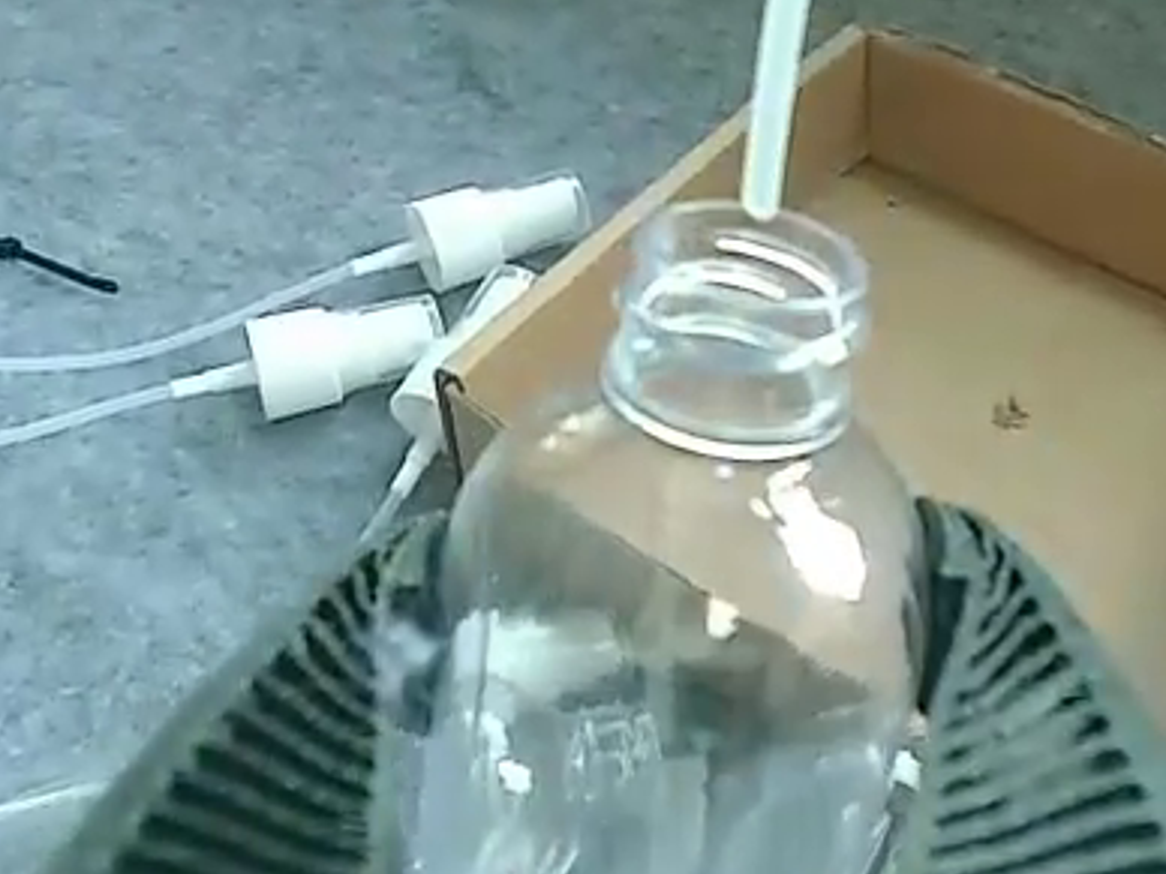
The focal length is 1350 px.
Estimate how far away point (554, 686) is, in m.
0.11
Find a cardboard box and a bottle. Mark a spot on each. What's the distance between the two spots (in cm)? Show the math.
Cardboard box: at (1149, 355), depth ≈ 32.1 cm
Bottle: at (680, 563), depth ≈ 10.6 cm
Offset across the image ≈ 10.4 cm
Depth offset = 32.1 - 10.6 = 21.5 cm
Distance = √(offset across the image² + depth offset²) = √(10.4² + 21.5²) = 23.9 cm
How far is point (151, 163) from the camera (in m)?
0.36
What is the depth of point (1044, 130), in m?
0.33
